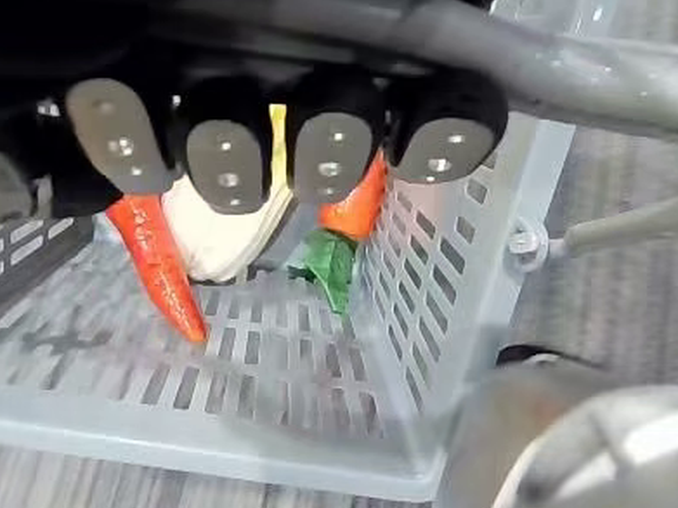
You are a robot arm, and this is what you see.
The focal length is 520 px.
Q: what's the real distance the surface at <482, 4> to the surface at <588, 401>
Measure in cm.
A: As the crow flies, the surface at <482, 4> to the surface at <588, 401> is 13.0 centimeters.
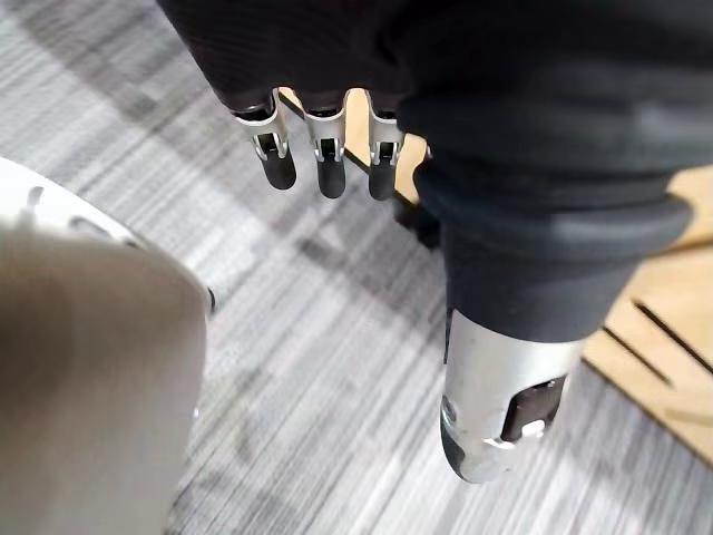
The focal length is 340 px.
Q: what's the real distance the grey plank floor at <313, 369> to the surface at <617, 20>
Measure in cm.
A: As the crow flies, the grey plank floor at <313, 369> to the surface at <617, 20> is 60.3 centimeters.
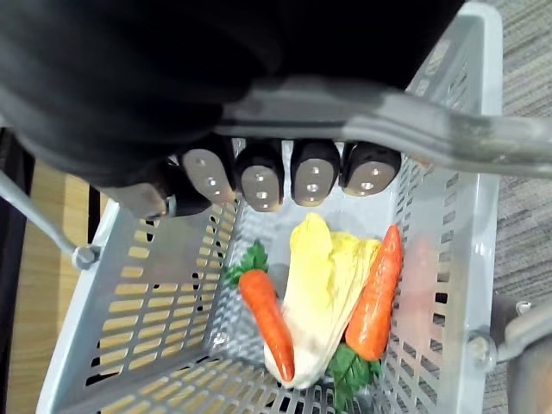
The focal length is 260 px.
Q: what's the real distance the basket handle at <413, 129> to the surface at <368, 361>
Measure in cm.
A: As the crow flies, the basket handle at <413, 129> to the surface at <368, 361> is 27.6 centimeters.
